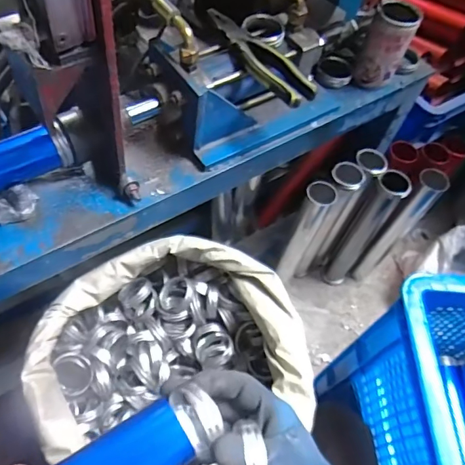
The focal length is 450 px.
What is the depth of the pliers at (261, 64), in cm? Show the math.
Opposite edges: (206, 11), (314, 98)
Actual size parallel to the image plane ≈ 17.9 cm
Size in pixels = √((314 − 206)² + (98 − 11)²) = 139 px
Depth = focal length × actual size ÷ size in pixels = 450 × 17.9 ÷ 139 = 57.9 cm
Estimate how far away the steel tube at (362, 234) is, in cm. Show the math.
Opposite edges: (404, 174), (325, 280)
Actual size parallel to the image plane ≈ 27.9 cm
Size in pixels = √((404 − 325)² + (280 − 174)²) = 132 px
Depth = focal length × actual size ÷ size in pixels = 450 × 27.9 ÷ 132 = 95.1 cm
